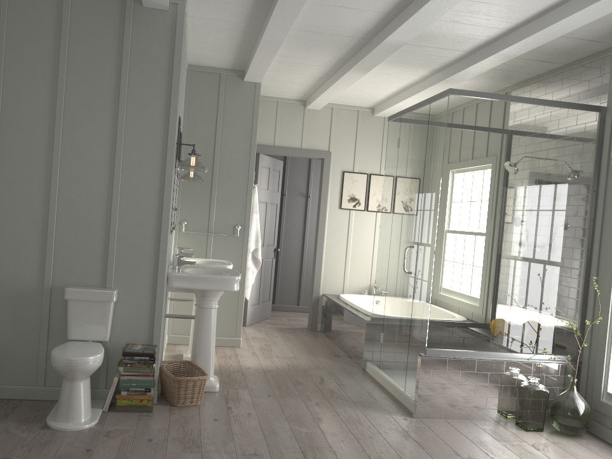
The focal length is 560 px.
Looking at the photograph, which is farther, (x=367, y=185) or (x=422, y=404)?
(x=367, y=185)

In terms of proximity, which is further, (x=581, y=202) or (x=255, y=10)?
(x=581, y=202)

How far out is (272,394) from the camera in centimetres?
427

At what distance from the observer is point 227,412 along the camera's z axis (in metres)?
3.78

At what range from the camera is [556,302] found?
4.30 metres

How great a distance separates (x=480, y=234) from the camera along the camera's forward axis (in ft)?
13.6

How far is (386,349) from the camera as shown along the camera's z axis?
4.87 metres

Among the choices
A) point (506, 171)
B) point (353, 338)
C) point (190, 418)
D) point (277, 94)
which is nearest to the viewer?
point (190, 418)

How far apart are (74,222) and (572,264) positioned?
3595 mm

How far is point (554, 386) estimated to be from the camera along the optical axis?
4.27 m

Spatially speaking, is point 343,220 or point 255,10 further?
point 343,220

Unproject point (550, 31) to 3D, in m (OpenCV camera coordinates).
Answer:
(1.56, -1.27, 3.74)

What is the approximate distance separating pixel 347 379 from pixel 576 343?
180 cm

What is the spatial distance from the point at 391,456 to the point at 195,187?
3.24 m

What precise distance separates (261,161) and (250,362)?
8.62ft

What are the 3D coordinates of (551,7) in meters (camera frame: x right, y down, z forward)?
(1.51, -1.37, 3.59)

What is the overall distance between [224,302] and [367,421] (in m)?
2.22

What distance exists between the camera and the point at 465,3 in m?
3.60

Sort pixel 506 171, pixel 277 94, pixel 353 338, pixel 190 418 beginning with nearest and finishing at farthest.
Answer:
pixel 190 418
pixel 506 171
pixel 353 338
pixel 277 94

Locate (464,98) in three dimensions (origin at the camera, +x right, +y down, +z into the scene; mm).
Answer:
(1122, -931, 4096)

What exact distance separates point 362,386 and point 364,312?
109cm

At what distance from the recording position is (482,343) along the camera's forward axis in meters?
4.19

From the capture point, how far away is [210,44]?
478 centimetres
